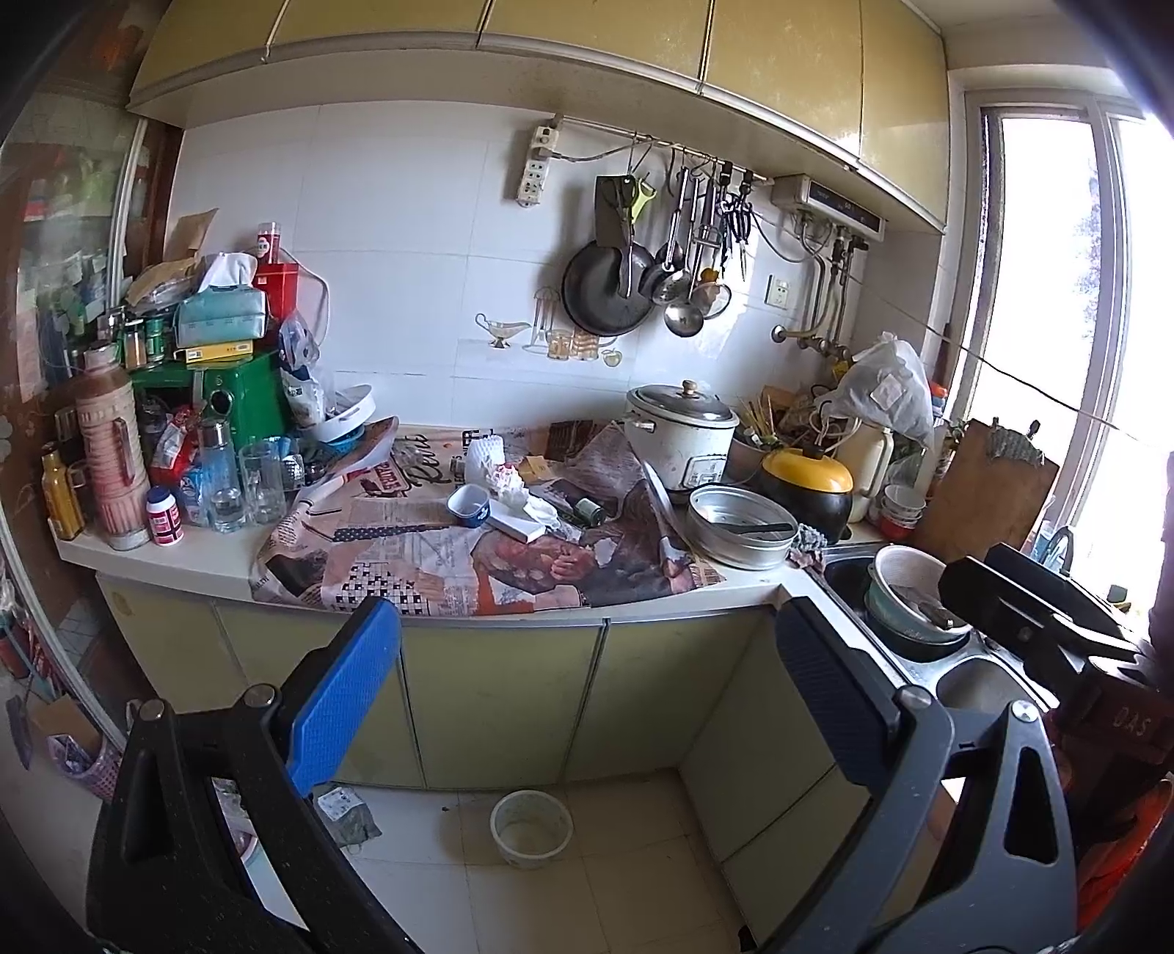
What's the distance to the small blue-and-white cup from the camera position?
~75.5 cm
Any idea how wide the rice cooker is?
~23.2 cm
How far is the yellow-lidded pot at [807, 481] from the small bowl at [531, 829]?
~103.1 cm
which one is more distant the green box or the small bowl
the small bowl
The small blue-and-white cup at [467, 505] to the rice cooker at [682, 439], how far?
~43.0 cm
